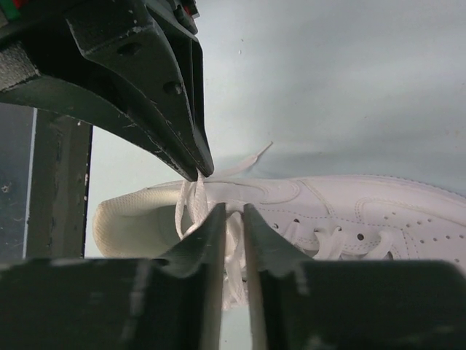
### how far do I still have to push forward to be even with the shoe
0.9 cm

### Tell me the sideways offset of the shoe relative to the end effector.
right by 6.3 cm

